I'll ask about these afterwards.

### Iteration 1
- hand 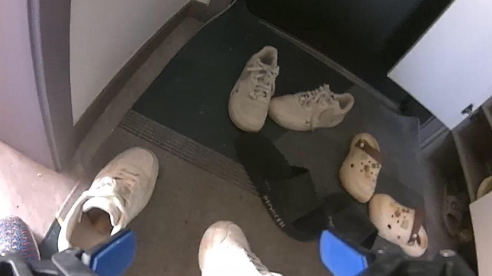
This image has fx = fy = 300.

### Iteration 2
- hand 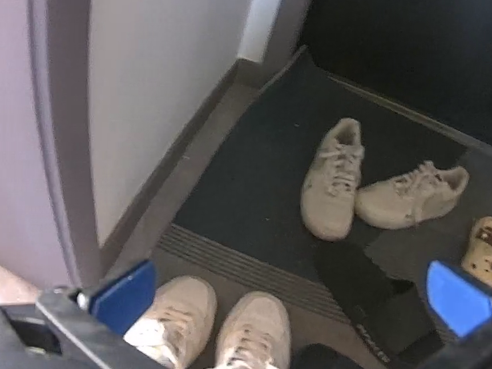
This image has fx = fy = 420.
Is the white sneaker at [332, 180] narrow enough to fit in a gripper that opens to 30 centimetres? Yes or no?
yes
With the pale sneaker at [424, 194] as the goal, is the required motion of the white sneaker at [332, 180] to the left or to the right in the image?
right
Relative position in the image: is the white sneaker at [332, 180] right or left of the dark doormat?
right
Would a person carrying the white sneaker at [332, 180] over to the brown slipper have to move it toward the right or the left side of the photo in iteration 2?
right
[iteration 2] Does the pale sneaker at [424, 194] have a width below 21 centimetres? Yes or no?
yes
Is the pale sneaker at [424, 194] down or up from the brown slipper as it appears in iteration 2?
up
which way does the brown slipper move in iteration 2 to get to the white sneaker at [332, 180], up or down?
up
